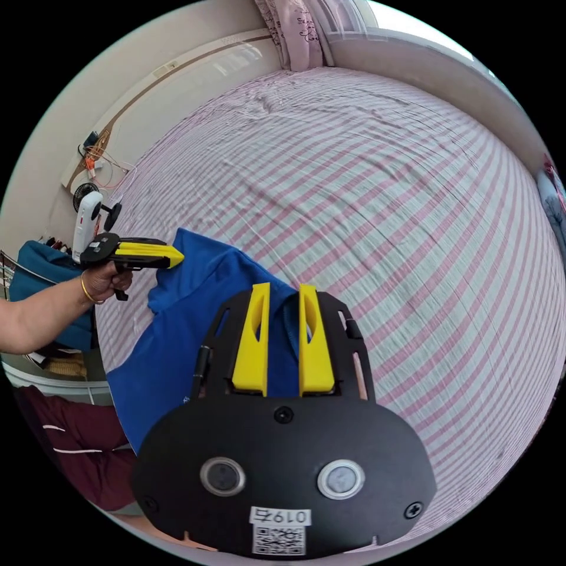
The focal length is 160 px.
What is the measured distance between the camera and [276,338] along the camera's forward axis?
0.215m

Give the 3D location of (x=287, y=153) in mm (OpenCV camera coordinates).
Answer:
(8, -312, 314)

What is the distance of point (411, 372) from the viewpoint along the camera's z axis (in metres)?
0.158

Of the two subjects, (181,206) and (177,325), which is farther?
(181,206)

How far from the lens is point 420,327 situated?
16.7 centimetres

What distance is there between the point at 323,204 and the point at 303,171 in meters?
0.105

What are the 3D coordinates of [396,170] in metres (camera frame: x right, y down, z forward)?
(0.215, -0.222, 0.224)

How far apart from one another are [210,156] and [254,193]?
322mm

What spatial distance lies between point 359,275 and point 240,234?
0.223 m

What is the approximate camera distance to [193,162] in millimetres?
447

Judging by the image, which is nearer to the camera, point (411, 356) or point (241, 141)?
point (411, 356)

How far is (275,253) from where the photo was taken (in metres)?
0.256

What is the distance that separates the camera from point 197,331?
0.256 m

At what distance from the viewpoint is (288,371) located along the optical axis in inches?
7.90

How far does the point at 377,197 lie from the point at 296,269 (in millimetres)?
184

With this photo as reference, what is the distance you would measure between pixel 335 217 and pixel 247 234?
0.521 feet

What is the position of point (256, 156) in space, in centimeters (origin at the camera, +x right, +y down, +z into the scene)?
(-7.0, -33.1, 34.1)

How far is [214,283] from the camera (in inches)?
10.58

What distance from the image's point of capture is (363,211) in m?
0.226

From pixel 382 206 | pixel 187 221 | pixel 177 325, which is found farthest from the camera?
pixel 187 221

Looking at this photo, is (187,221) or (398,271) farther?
(187,221)

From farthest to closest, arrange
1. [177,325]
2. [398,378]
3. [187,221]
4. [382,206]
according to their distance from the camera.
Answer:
[187,221] → [177,325] → [382,206] → [398,378]

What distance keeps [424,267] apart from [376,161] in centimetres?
22.8
